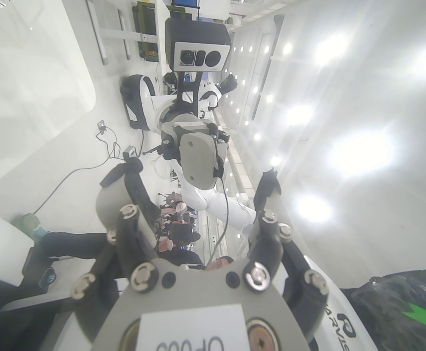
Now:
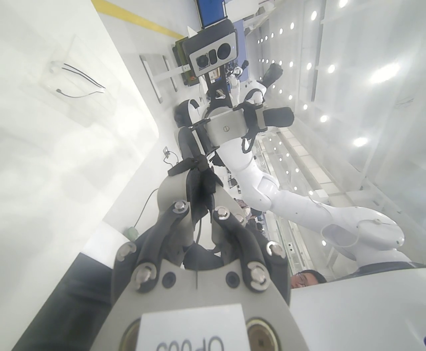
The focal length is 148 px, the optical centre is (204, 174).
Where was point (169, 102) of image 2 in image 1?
[117, 69]
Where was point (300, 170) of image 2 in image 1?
[233, 174]
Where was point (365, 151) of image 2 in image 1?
[277, 169]
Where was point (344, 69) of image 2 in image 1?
[277, 102]
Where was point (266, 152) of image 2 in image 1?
hidden
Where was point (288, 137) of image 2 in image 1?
[229, 145]
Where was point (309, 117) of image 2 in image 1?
[247, 132]
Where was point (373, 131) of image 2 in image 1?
[284, 155]
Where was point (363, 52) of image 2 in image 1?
[290, 95]
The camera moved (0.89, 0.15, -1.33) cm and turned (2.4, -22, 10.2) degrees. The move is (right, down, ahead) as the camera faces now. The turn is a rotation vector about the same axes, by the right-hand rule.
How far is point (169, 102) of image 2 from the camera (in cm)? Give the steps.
In image 1: (117, 69)
Lens distortion: small
Corrected for the turn = (117, 69) rotated by (-2.4, 22, -10.2) degrees = (170, 102)
Parallax in x = 170 − 169 = 1 px, too small to triangulate
Estimated depth ≈ 214.2 cm
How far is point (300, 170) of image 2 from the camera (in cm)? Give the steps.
In image 1: (233, 174)
Lens distortion: small
Corrected for the turn = (233, 174) rotated by (-2.4, 22, -10.2) degrees = (300, 169)
Parallax in y = 169 − 170 = -1 px, too small to triangulate
Estimated depth ≈ 575.4 cm
